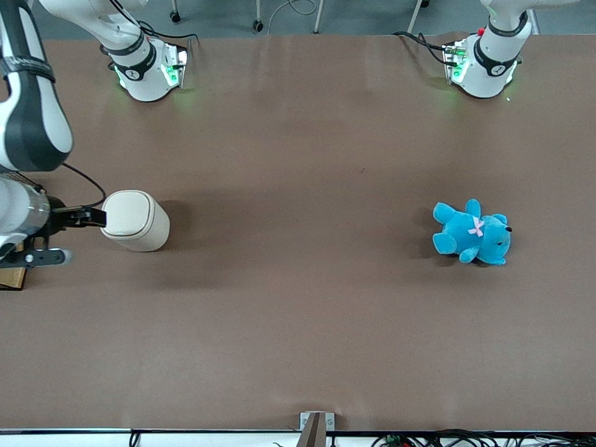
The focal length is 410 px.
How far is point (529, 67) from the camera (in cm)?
130.6
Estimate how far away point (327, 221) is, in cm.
114.0
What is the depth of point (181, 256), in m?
1.117
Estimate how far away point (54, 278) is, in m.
1.099
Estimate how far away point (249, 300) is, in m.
1.069
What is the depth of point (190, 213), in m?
1.159
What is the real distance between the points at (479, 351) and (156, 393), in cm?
79.6
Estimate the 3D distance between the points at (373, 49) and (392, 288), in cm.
78.6
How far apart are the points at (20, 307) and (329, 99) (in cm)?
103.9
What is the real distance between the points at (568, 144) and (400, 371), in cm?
83.5
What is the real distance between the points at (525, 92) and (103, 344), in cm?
141.7
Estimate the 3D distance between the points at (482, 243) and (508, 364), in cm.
30.2
